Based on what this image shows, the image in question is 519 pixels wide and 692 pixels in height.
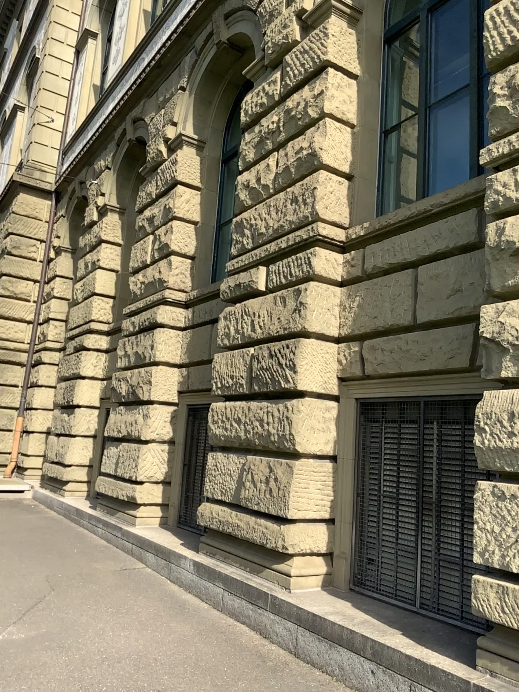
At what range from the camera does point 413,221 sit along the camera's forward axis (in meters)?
4.53

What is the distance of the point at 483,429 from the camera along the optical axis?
323cm

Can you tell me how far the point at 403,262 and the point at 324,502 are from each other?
6.58 feet

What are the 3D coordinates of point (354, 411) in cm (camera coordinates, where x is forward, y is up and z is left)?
(490, -61, -81)

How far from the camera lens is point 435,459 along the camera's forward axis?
14.0 feet

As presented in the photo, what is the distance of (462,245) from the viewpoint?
13.4 feet

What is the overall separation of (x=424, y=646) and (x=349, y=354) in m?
2.25

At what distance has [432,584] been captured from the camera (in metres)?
4.10

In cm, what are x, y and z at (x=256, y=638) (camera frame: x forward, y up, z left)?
(427, -220, 1)

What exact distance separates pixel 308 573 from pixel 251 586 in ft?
1.65

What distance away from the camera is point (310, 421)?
4.76 m

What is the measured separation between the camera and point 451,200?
4.24 m

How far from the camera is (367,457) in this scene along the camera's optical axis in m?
4.82

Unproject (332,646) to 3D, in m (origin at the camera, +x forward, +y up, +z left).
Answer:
(3.81, -2.02, -0.49)

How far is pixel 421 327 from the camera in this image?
429 cm

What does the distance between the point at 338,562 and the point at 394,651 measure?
1345 millimetres
